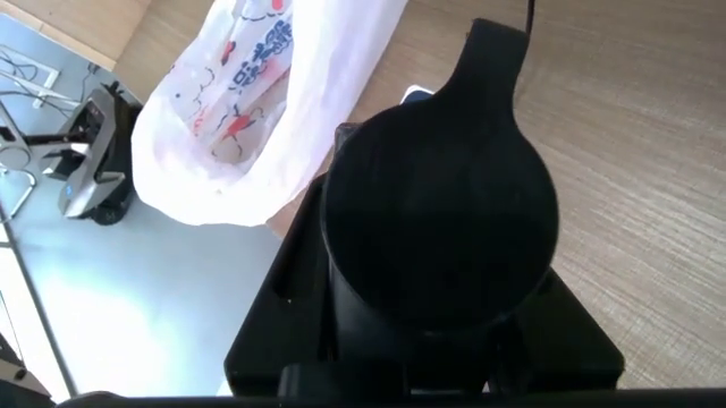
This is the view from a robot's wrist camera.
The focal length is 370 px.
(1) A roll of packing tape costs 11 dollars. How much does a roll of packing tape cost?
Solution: A roll of packing tape costs 11 dollars.
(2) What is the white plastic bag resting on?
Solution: The white plastic bag is resting on the wood-grain surface.
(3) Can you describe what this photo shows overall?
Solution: The photo looks down at a wood-grain surface with a large black object with a rounded top in the middle. Other items lie near it, including a pale plastic item with printing on it. A grey floor with some equipment and cables is visible on the left.
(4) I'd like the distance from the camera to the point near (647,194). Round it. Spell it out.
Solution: Twenty-five centimetres.
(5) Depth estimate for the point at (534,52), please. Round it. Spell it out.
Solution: Thirty-one centimetres.
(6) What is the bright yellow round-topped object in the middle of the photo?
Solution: The round-topped object in the middle is black, not yellow, and it's not clear exactly what it is.
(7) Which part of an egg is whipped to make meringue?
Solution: The egg white
